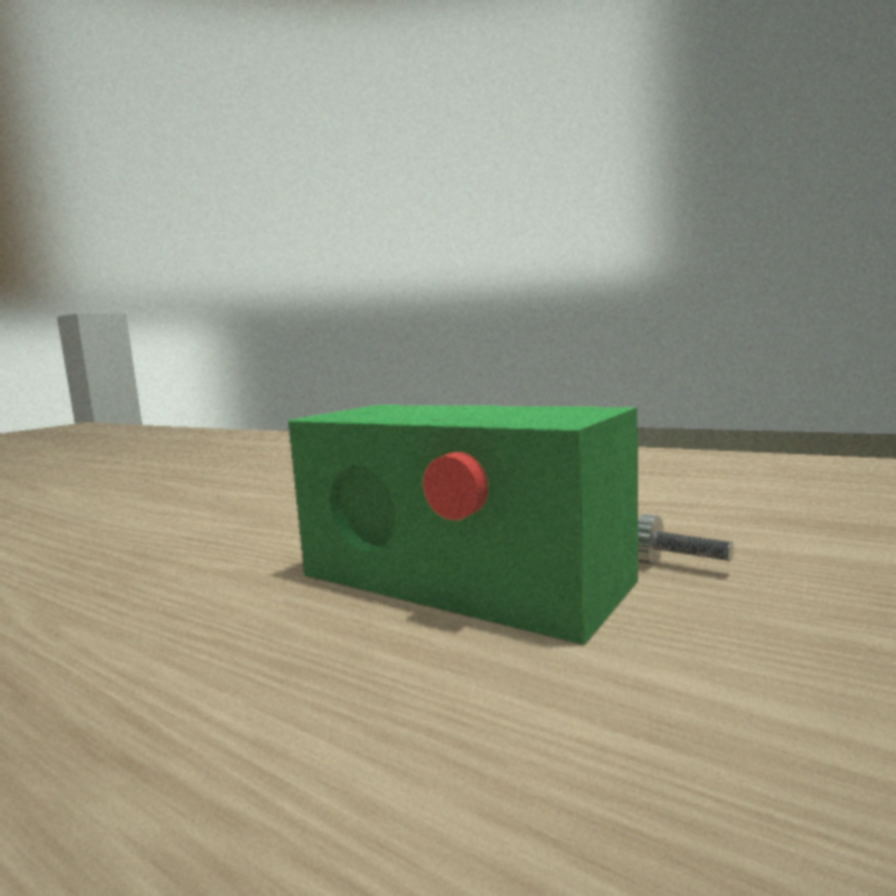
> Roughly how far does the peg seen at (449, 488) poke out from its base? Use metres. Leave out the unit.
0.008
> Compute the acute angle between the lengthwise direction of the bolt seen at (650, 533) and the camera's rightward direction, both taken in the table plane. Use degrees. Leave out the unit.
37
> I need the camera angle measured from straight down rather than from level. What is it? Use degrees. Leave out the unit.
80
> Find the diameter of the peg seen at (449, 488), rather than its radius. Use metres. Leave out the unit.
0.025
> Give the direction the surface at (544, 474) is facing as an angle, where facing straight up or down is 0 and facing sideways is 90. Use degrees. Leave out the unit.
90
